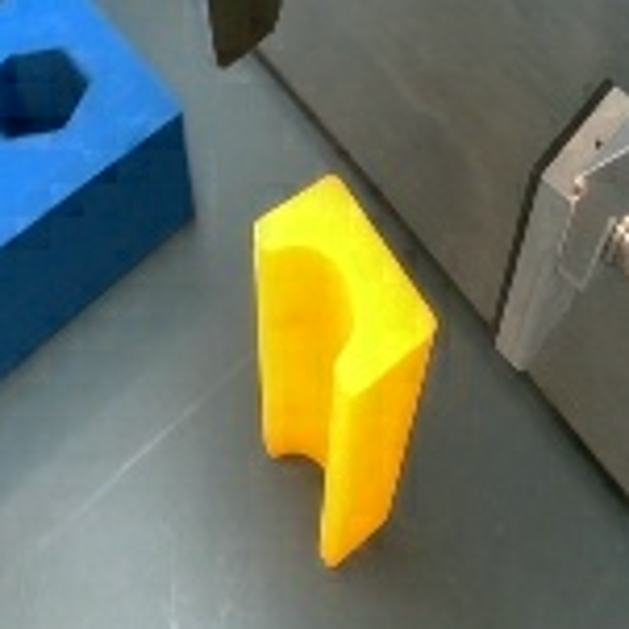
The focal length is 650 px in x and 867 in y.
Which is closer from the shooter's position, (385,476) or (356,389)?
(356,389)

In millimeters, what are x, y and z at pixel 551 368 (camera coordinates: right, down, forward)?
(97, 17, 263)

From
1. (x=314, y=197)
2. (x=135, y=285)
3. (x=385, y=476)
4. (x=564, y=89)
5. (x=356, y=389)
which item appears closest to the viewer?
(x=356, y=389)

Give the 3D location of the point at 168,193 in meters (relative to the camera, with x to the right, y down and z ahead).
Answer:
(-0.064, -0.040, 0.287)

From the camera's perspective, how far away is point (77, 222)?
256 millimetres

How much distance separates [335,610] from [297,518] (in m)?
0.029

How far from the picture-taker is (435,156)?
291 mm

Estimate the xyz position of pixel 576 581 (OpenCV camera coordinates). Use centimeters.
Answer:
(9.8, 7.5, 24.1)

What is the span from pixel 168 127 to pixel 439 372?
0.449 ft

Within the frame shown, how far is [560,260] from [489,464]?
159 mm

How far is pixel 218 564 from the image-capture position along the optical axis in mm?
240

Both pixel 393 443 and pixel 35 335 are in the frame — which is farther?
pixel 35 335

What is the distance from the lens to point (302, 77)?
0.333 metres

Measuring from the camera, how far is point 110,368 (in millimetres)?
273

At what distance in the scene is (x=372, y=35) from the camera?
0.309 m

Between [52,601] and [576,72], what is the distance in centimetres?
24.9

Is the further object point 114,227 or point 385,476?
point 114,227

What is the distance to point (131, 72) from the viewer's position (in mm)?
276

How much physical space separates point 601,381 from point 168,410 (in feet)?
0.567

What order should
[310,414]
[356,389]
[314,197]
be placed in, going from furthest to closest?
[310,414] → [314,197] → [356,389]

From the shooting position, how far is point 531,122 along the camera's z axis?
26.6 cm

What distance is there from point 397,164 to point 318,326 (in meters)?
0.122

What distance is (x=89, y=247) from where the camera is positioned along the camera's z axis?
269 mm
